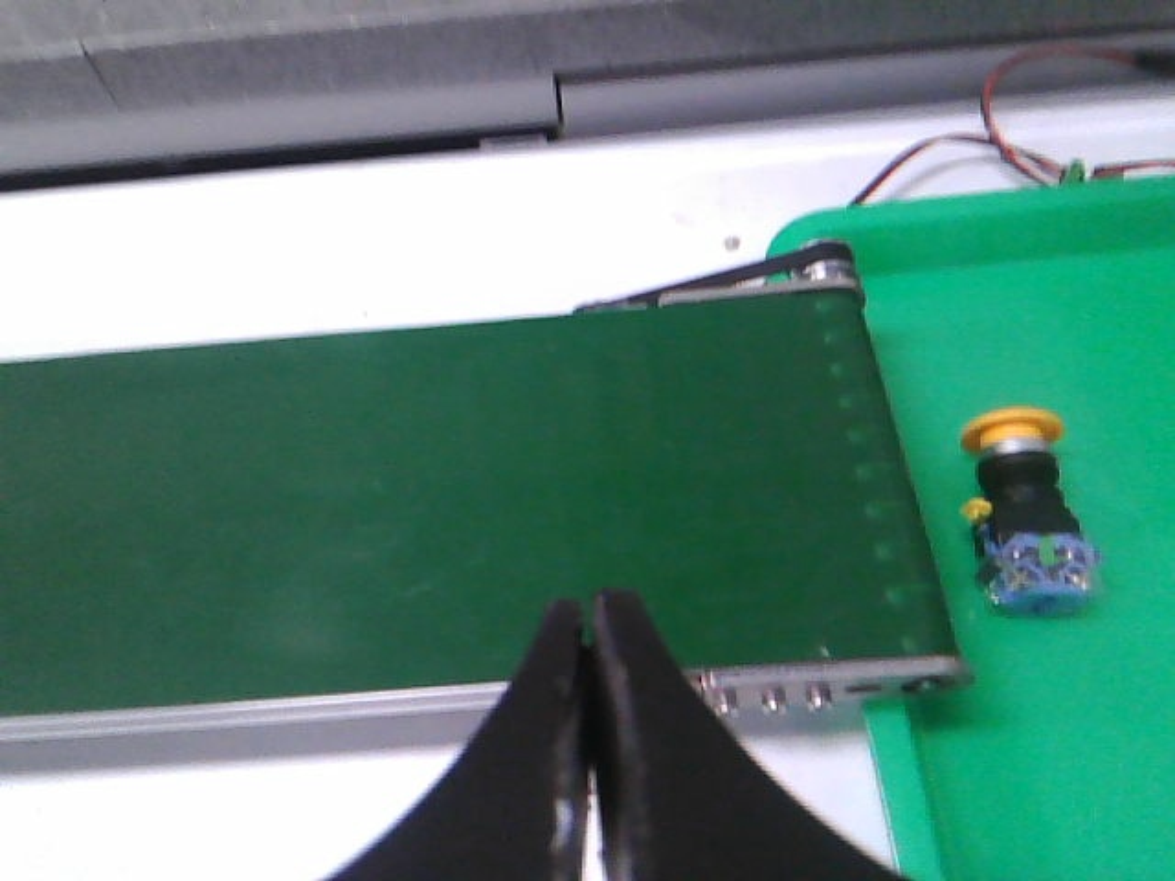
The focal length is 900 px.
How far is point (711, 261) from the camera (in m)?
0.410
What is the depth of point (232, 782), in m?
0.325
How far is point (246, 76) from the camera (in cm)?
38.1
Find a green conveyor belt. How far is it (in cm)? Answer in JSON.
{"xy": [421, 498], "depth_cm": 29.1}
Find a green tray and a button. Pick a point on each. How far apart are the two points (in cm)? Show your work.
Green tray: pixel (1029, 733), depth: about 29.7 cm
Button: pixel (1023, 509), depth: about 30.6 cm
Difference across the image: about 7.2 cm
Depth difference = 30.6 - 29.7 = 0.9 cm
Total distance = sqrt(difference across the image^2 + depth difference^2) = sqrt(7.2^2 + 0.9^2) = 7.3 cm
